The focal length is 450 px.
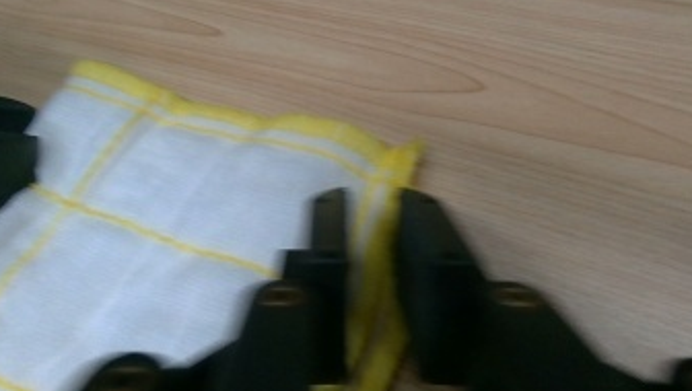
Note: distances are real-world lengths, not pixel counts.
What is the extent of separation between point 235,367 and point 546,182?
0.319ft

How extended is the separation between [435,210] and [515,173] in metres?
0.045

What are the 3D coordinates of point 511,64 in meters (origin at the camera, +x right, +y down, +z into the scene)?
(0.051, -0.040, 0.141)

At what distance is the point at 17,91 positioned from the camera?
17.2 centimetres

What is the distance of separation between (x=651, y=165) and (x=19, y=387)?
15.6 centimetres

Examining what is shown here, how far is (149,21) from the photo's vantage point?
18.0 cm

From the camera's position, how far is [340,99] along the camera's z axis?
14.5 cm

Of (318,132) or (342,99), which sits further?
(342,99)

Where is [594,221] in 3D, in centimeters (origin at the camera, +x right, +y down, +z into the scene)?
(6.2, 0.6, 11.4)

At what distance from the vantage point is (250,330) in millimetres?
61

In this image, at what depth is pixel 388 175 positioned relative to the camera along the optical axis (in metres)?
0.104

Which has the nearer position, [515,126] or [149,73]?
[515,126]

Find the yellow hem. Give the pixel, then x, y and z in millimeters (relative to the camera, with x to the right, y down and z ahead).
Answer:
(213, 114), at (-40, -24, 134)

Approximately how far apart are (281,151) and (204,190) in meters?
0.022

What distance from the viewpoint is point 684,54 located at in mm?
134

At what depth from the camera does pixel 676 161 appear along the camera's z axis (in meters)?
0.118

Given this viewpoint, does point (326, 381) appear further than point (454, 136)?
No

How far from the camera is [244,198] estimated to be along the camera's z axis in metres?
0.107
